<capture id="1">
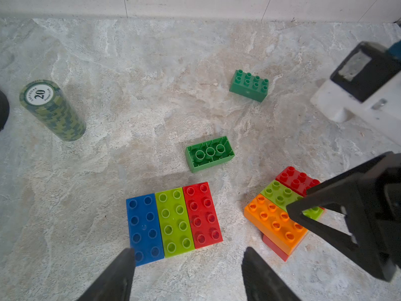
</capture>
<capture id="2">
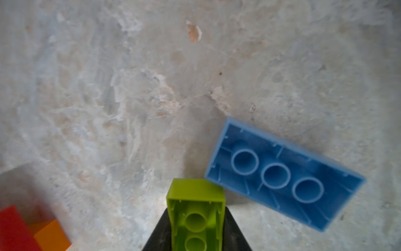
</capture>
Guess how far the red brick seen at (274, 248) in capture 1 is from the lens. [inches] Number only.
8.1
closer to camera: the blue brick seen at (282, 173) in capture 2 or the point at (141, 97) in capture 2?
blue brick seen at (282, 173) in capture 2
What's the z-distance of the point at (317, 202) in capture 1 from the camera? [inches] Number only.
6.3
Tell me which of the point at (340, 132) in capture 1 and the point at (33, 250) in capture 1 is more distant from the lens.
point at (340, 132) in capture 1
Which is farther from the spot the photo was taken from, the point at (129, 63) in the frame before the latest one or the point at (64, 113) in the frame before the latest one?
point at (129, 63) in the frame before the latest one
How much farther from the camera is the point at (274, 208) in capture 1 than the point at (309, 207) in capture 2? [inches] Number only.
5.2
